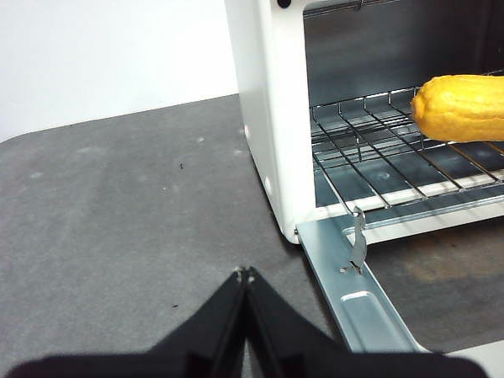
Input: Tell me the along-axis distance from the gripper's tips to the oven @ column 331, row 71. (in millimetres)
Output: Roughly 359 mm ahead of the tips.
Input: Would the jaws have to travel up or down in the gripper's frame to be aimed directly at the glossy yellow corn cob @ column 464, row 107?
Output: It's up in the gripper's frame.
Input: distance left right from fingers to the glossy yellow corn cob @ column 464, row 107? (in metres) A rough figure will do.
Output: 0.14 m right, roughly.
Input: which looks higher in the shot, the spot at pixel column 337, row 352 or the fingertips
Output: The fingertips are higher in the shot.
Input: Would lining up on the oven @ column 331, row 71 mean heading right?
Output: Yes.
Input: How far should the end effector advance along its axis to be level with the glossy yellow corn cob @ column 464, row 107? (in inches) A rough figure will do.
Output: Looks like 6 in.
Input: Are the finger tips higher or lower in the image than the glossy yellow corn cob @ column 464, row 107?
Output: In the image, the finger tips appear lower than the glossy yellow corn cob @ column 464, row 107.
